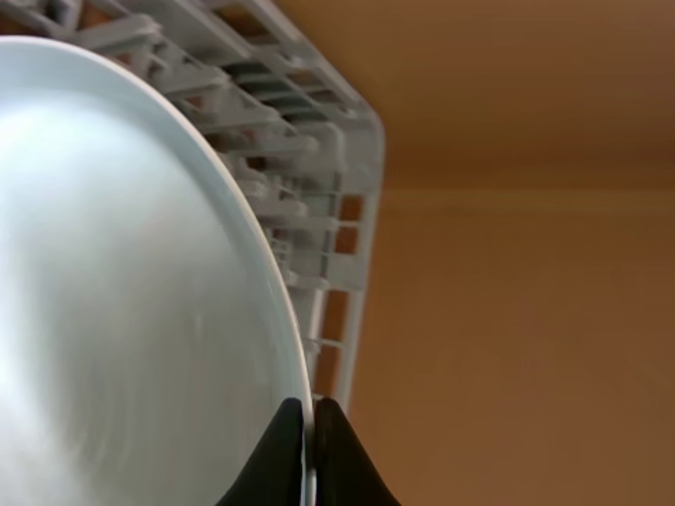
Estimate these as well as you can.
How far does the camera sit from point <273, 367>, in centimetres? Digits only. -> 11.1
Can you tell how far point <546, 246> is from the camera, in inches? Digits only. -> 20.8
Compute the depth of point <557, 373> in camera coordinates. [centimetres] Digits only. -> 49.5
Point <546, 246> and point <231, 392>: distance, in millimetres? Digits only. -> 490
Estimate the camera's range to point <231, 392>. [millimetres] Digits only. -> 117
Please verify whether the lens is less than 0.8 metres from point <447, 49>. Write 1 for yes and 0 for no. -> 1
